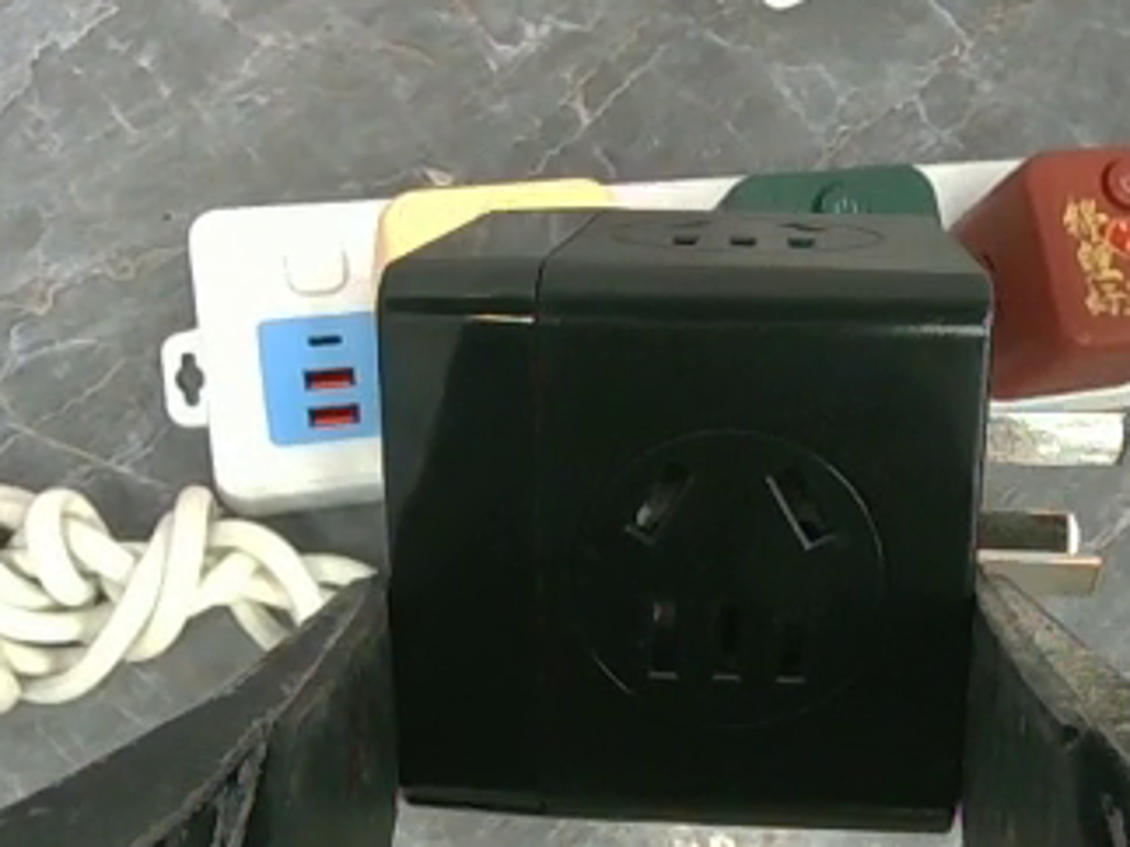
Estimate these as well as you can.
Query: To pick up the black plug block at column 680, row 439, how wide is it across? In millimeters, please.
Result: 56 millimeters.
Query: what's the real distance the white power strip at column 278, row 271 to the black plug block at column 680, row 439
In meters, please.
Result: 0.259 meters.
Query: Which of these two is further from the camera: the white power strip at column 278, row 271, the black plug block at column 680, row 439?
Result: The white power strip.
